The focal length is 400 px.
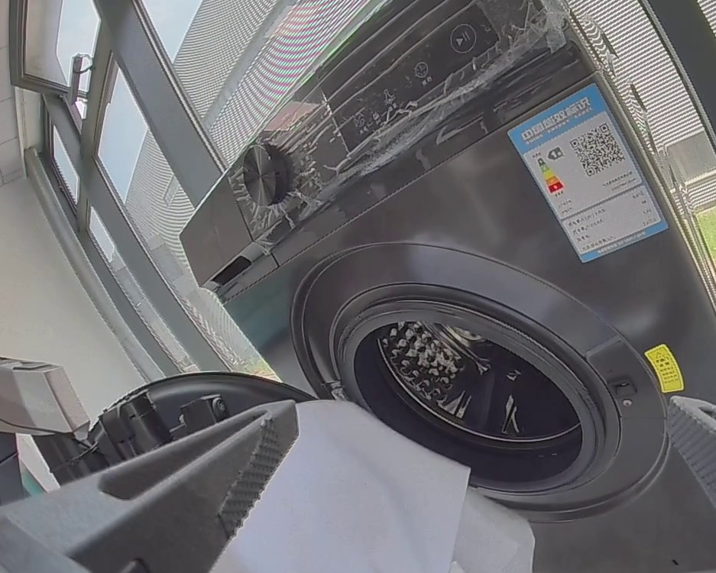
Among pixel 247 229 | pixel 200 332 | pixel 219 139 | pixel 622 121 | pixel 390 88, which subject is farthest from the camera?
pixel 200 332

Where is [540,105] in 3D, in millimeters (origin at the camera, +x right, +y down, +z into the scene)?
(111, -112, 211)

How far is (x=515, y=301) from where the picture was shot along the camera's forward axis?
0.31m

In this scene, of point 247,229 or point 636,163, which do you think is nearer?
point 636,163

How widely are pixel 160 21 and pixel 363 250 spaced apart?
5.461ft

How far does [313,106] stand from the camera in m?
0.32

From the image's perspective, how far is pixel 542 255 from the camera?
270 mm

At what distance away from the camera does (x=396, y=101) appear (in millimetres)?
262

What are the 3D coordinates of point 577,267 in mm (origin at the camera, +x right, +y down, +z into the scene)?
(157, -10, 259)

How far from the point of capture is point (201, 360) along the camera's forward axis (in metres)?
2.75

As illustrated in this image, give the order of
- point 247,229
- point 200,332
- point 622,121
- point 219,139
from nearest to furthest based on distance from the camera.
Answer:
point 622,121 < point 247,229 < point 219,139 < point 200,332

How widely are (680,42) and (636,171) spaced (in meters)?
0.42

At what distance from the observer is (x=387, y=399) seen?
589 millimetres

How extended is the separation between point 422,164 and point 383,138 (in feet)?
0.12

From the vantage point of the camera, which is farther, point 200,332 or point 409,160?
point 200,332

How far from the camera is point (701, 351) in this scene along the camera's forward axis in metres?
0.23

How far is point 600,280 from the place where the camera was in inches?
10.00

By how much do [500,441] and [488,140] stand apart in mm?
474

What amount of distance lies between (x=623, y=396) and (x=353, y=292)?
0.28 m

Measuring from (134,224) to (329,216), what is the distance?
9.511 ft

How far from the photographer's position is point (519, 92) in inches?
8.37

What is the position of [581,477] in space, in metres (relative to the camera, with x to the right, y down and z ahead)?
(0.245, 0.242, 0.410)

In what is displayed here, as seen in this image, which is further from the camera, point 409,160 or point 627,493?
point 627,493
